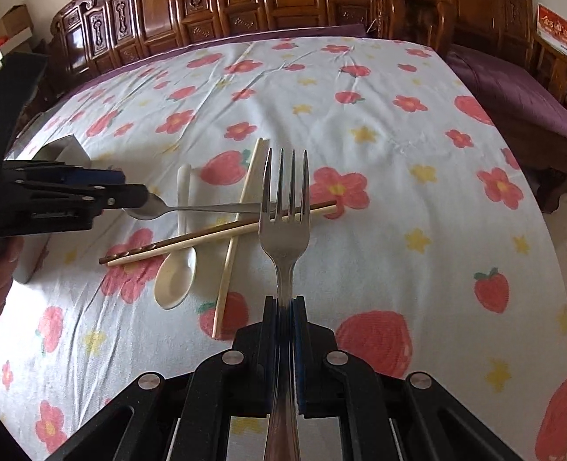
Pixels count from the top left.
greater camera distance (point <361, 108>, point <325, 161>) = point <361, 108>
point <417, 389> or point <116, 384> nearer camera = point <417, 389>
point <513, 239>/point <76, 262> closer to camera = point <513, 239>
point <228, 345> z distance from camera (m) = 0.155
